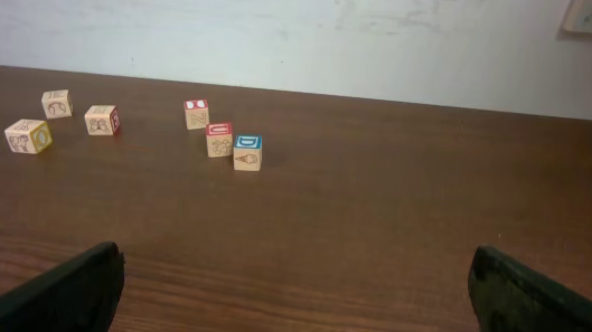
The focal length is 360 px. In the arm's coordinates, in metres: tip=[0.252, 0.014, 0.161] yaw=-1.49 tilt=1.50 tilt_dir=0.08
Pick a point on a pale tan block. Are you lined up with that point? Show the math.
Pale tan block: pixel (27, 134)
Spot straight below the gripper: below the image
Gap right in the image ≈ -0.306 m
Gap up in the image ≈ 0.294 m
Image right, in the arm's axes = (cos(yaw), sin(yaw)) = (cos(-1.49), sin(-1.49)) = (0.081, -0.997)
Image up, in the arm's axes = (-sin(yaw), cos(yaw)) = (0.997, 0.081)
Move = gap right · image right + gap up · image up = -0.306 · (0.081, -0.997) + 0.294 · (0.997, 0.081) = (0.268, 0.329) m
Target = tip + move = (0.252, 0.014) + (0.268, 0.329) = (0.520, 0.343) m
Distance to move = √(0.268² + 0.329²) = 0.424 m
Lined up (within 0.02 m)? 0.424 ≥ 0.02, so no
